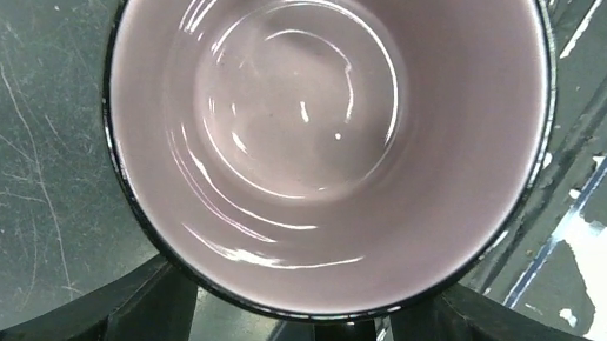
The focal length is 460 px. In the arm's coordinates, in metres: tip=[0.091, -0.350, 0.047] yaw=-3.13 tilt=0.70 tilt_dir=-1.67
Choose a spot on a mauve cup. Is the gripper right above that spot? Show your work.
Mauve cup: pixel (320, 92)
Spot straight below the gripper: (289, 251)
Offset right in the picture ≈ 0.006 m
Offset up in the picture ≈ 0.050 m
Picture right, in the arm's axes = (cos(yaw), sin(yaw)) = (cos(-3.13), sin(-3.13)) = (-1.000, -0.012)
Picture up, in the arm's axes = (-sin(yaw), cos(yaw)) = (0.012, -1.000)
Move = offset right × picture right + offset up × picture up = 0.006 × (-1.000, -0.012) + 0.050 × (0.012, -1.000) = (-0.005, -0.050) m
New position = tip + move = (0.091, -0.350) + (-0.005, -0.050) = (0.086, -0.400) m
Distance to move = √((-0.005)² + (-0.050)²) = 0.050 m
Lined up (within 0.02 m)? 0.050 ≥ 0.02, so no
